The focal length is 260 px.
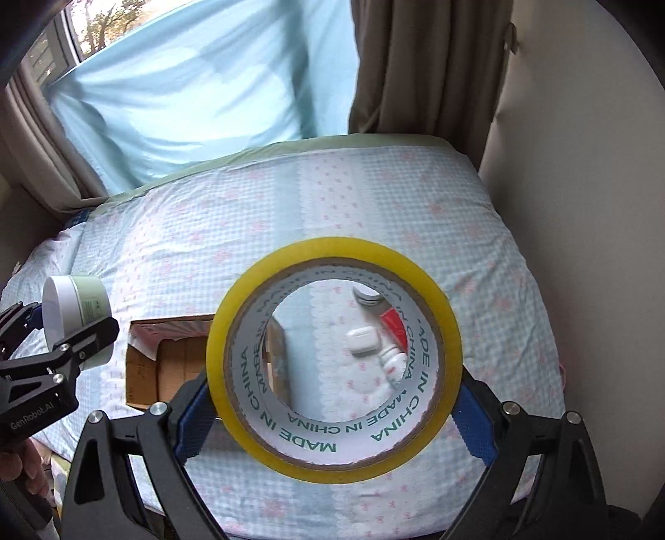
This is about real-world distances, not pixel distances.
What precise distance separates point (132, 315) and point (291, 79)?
0.918 m

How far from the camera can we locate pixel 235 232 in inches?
22.80

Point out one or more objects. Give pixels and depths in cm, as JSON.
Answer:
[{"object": "open cardboard box", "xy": [166, 361], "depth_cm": 44.9}]

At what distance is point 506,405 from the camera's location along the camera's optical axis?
0.067 metres

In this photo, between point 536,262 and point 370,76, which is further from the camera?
point 536,262

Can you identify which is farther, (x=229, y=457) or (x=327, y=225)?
(x=327, y=225)

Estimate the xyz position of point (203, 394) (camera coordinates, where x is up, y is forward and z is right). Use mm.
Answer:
(-42, 81, -49)

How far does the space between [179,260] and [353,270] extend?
0.614 metres

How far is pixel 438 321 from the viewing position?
0.087 meters

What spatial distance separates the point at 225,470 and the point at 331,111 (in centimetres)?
115.4

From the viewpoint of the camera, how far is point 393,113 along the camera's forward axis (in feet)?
2.173

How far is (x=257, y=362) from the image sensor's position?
11.1 centimetres

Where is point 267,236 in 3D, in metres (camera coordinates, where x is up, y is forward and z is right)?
(0.109, 0.566, -0.151)

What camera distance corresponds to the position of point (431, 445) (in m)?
0.354

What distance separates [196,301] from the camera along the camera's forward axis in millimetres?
511

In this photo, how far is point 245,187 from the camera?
0.645 metres

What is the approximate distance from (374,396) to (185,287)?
1.557 ft

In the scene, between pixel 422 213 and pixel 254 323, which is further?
pixel 422 213
